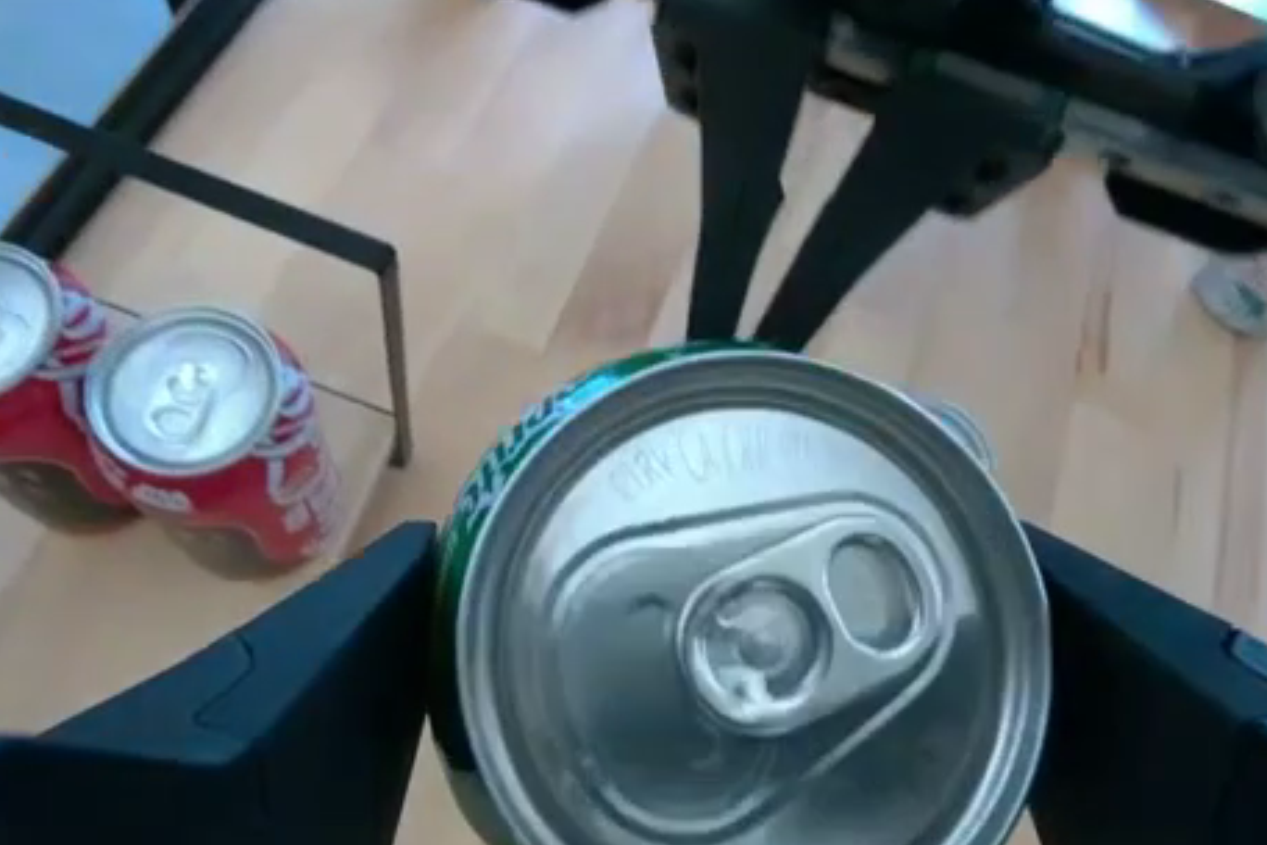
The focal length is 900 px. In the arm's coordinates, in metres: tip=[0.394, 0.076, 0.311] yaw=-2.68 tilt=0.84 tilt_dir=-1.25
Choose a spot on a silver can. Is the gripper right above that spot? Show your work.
Silver can: pixel (757, 615)
Where the gripper would land: (677, 558)
Offset right in the image ≈ 0.001 m
Offset up in the image ≈ -0.014 m
Image right, in the arm's axes = (cos(yaw), sin(yaw)) = (cos(-2.68), sin(-2.68)) = (-0.895, -0.445)
Image up, in the arm's axes = (-sin(yaw), cos(yaw)) = (0.445, -0.895)
Move = offset right × image right + offset up × image up = 0.001 × (-0.895, -0.445) + (-0.014) × (0.445, -0.895) = (-0.007, 0.012) m
Goal = tip + move = (0.394, 0.076) + (-0.007, 0.012) = (0.387, 0.088) m
Distance to move = √((-0.007)² + 0.012²) = 0.014 m
Lined up (within 0.02 m)? 0.014 < 0.02, so yes
